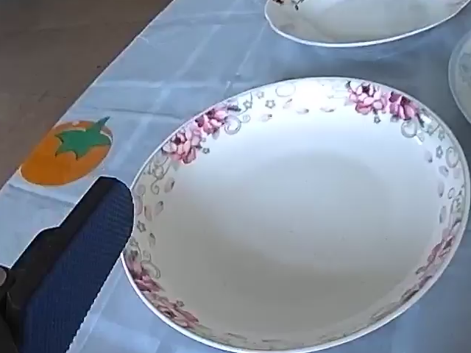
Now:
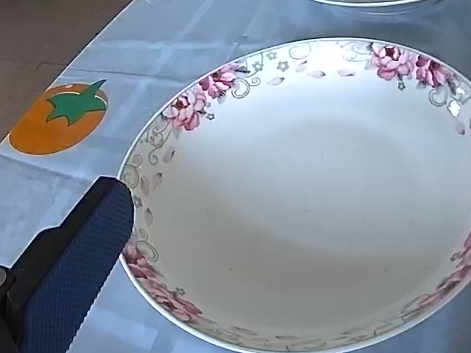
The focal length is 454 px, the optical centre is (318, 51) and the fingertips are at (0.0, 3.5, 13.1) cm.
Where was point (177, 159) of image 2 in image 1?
[177, 189]
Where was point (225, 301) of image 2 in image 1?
[219, 311]
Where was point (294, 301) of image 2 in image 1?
[280, 311]
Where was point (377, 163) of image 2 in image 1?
[354, 189]
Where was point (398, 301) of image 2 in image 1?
[368, 308]
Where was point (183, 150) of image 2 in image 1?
[181, 181]
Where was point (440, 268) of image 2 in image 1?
[406, 279]
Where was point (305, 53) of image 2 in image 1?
[290, 91]
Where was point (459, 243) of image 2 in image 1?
[423, 258]
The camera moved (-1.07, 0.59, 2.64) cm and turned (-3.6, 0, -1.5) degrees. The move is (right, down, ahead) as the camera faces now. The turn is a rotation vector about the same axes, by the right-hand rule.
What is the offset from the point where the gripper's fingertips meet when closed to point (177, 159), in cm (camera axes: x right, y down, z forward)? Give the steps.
Match in image 1: (177, 189)
Lens distortion: too large to triangulate
Estimated depth ≈ 22.0 cm
Right of the camera ≈ -7.2 cm
Down from the camera ≈ 5.5 cm
From the fingertips = (right, down, depth) − fingertips = (-7.2, 5.5, 22.0) − (0.0, 3.5, 13.1) = (-7.2, 2.0, 8.9) cm
Is that point where the fingertips would close? no
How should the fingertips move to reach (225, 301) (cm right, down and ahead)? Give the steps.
Match in image 1: (219, 311)
Lens distortion: too large to triangulate
Estimated depth ≈ 15.8 cm
Right of the camera ≈ -3.7 cm
Down from the camera ≈ 9.9 cm
From the fingertips = (right, down, depth) − fingertips = (-3.7, 9.9, 15.8) − (0.0, 3.5, 13.1) = (-3.7, 6.4, 2.7) cm
Is that point where the fingertips would close? no
